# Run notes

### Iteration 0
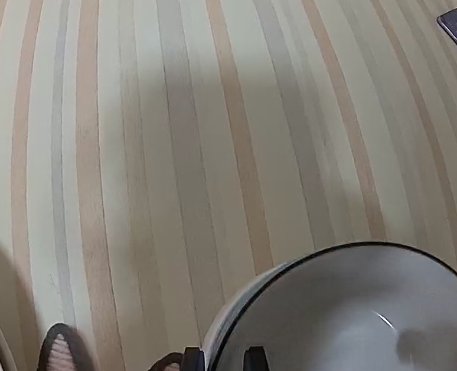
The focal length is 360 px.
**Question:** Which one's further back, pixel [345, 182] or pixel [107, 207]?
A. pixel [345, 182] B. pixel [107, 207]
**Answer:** A

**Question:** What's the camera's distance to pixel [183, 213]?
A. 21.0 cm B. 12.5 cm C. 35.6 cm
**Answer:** A

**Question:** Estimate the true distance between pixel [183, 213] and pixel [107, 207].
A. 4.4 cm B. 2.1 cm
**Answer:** A


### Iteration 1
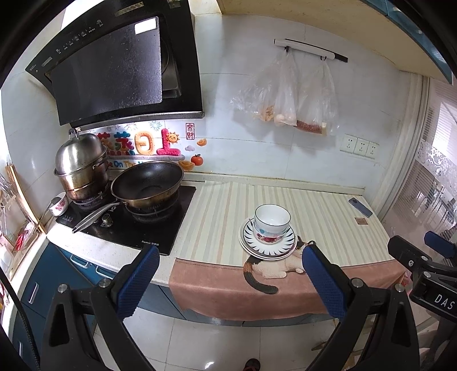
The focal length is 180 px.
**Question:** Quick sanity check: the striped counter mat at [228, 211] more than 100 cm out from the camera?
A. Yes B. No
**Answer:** B

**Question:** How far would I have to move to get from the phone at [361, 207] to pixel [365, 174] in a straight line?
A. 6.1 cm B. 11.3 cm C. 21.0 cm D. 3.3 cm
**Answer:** C

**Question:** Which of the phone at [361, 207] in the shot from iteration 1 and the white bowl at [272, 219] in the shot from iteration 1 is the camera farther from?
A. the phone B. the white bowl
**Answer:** A

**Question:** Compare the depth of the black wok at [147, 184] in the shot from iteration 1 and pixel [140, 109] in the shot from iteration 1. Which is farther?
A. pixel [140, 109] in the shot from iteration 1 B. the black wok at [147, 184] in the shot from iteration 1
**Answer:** B

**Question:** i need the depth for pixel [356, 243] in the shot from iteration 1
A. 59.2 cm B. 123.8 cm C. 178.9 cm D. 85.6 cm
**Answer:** A

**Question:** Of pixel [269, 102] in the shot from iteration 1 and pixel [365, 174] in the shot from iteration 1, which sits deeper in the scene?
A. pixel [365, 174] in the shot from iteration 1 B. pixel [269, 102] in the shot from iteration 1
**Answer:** A

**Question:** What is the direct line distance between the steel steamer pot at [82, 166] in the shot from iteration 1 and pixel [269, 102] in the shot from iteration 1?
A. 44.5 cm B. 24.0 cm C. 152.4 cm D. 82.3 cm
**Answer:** D

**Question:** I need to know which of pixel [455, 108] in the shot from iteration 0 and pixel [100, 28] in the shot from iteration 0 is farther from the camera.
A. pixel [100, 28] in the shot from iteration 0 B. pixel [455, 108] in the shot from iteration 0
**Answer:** B

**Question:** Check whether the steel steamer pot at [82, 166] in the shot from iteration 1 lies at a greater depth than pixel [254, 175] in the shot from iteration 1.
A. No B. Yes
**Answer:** A

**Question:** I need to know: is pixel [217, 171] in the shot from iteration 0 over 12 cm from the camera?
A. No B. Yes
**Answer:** B

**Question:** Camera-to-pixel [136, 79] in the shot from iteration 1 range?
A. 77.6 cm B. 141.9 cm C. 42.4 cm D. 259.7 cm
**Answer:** C

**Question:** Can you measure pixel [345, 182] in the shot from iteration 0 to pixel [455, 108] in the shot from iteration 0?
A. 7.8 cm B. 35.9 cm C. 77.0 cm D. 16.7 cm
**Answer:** D

